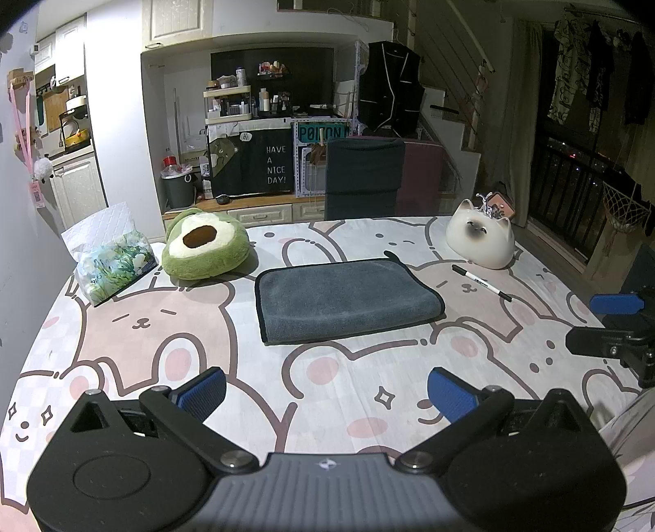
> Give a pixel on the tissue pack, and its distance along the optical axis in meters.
column 111, row 265, 0.511 meters
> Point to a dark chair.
column 362, row 180
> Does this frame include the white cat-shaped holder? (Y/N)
Y
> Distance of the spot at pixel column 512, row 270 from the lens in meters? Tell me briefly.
Roughly 0.638 meters.
